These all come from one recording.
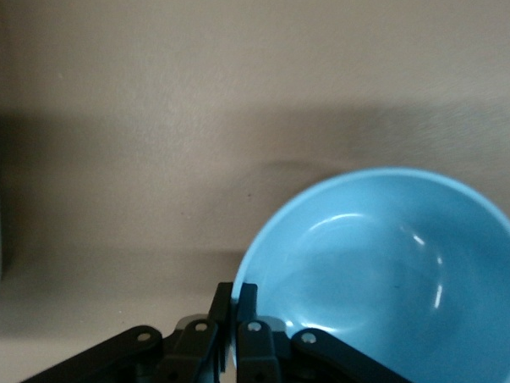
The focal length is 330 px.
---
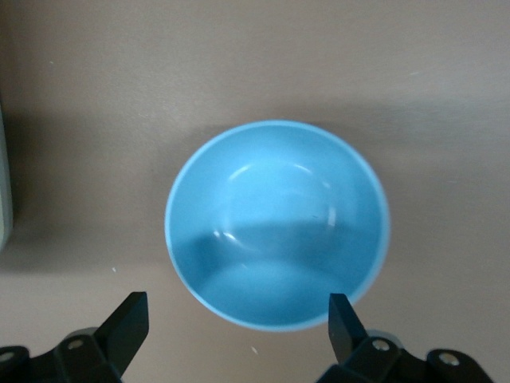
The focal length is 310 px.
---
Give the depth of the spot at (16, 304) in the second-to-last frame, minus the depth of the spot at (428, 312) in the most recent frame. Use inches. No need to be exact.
-2 inches

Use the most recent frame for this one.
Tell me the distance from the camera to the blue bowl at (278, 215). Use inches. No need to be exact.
around 9 inches

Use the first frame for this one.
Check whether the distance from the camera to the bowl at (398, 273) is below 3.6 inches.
no

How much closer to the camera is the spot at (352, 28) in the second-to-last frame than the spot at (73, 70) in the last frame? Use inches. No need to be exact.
2 inches

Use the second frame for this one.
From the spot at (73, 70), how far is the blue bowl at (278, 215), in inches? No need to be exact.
around 7 inches

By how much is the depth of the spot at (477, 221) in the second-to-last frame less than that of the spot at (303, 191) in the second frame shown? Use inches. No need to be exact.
3 inches

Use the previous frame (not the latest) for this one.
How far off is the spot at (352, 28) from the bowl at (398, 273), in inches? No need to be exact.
around 5 inches

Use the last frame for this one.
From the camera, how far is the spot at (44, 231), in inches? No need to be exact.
around 10 inches

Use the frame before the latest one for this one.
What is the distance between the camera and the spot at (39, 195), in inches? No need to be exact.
around 7 inches

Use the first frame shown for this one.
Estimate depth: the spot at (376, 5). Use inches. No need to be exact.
around 6 inches

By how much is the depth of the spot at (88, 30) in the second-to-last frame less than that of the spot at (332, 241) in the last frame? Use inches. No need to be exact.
2 inches

